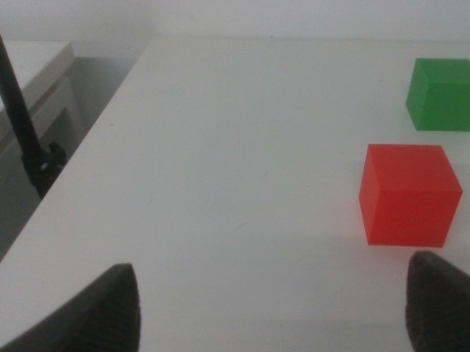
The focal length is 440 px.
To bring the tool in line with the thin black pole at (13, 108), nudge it left.
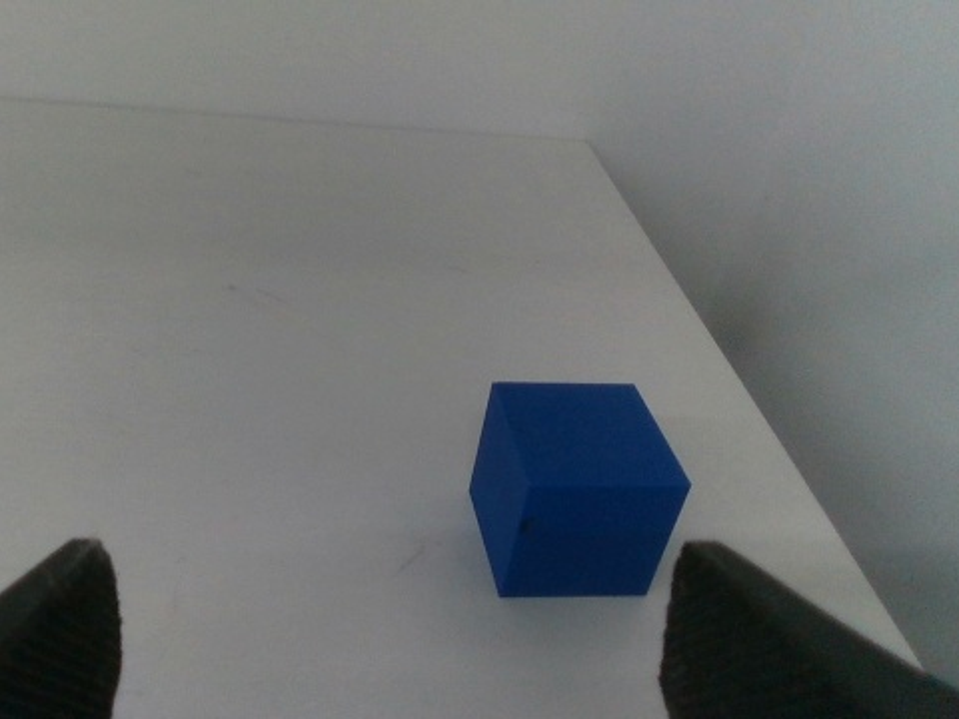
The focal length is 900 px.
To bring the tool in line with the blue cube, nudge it right.
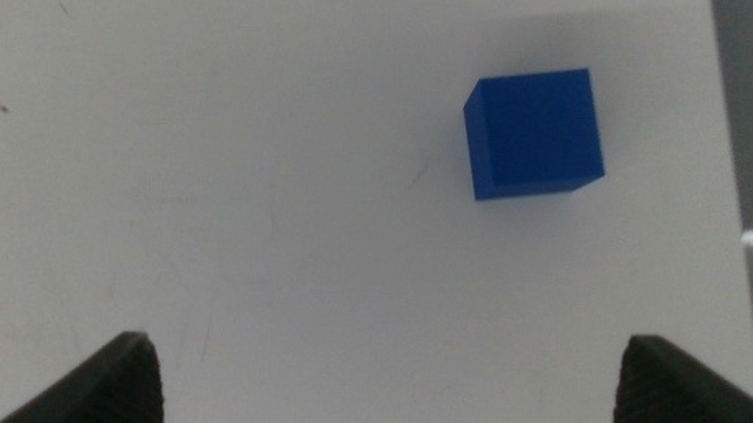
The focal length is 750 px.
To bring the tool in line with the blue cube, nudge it right.
